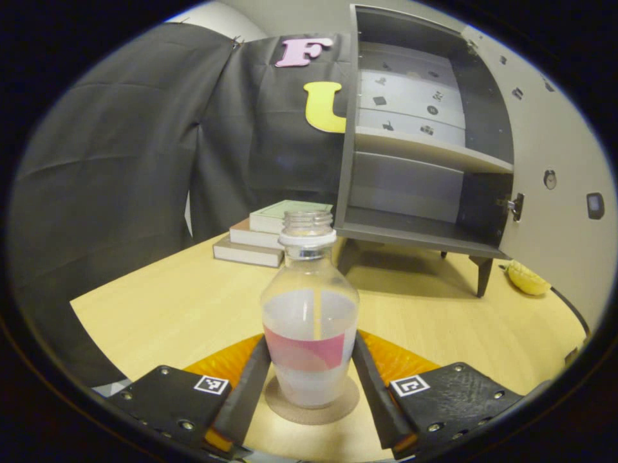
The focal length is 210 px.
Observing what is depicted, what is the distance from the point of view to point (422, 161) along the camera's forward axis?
51.8 cm

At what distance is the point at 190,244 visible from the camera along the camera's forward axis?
105.3cm

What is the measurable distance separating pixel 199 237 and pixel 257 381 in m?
1.199

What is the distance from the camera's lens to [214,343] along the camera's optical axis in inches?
9.59

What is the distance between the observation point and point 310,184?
2.923 feet

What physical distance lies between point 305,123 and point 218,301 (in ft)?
2.850

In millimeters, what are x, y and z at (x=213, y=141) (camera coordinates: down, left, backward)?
(-545, 510, -915)

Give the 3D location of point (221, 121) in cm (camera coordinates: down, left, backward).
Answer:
(-66.3, 46.4, -87.5)

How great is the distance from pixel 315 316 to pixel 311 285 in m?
0.020

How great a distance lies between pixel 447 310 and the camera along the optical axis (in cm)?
33.2

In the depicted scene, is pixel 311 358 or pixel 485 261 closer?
pixel 311 358

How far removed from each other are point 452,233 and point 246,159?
3.040 feet

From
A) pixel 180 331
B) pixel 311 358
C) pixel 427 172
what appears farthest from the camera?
pixel 427 172

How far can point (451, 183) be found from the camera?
20.44 inches

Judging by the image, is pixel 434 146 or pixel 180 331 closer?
pixel 180 331

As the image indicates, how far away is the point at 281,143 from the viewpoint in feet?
2.845

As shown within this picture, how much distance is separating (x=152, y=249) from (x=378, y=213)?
1011 millimetres

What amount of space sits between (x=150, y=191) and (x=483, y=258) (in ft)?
4.080

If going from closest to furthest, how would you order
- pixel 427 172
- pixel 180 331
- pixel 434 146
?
pixel 180 331
pixel 434 146
pixel 427 172

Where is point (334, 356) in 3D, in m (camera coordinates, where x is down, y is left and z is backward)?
(0.083, -0.015, -0.099)

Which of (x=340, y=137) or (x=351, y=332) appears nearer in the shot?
(x=351, y=332)

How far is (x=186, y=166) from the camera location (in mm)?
912

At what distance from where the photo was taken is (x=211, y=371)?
0.239 ft
